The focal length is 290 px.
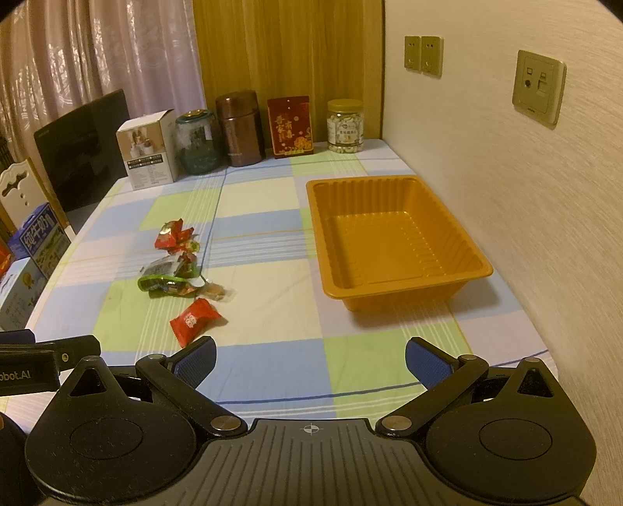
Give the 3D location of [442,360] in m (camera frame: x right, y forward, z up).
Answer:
(0.050, 0.098, -0.034)

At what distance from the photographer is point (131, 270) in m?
0.452

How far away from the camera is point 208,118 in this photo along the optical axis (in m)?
0.636

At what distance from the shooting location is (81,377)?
6.2cm

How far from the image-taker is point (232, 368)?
31.6cm

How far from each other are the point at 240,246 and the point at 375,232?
0.228 metres

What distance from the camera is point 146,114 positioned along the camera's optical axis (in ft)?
4.242

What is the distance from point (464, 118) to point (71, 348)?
590 millimetres

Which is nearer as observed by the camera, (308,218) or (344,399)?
(344,399)

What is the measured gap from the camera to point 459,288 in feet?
1.140

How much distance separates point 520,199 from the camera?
0.321m

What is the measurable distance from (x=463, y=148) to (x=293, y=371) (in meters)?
0.454

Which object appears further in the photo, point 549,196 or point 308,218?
point 308,218

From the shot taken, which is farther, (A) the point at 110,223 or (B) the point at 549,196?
(A) the point at 110,223

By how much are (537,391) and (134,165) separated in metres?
0.844

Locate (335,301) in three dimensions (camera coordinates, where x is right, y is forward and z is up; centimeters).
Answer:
(3.4, 38.1, -4.1)

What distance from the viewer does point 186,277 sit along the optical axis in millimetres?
424

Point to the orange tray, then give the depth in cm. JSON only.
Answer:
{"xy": [472, 257], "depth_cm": 33.9}
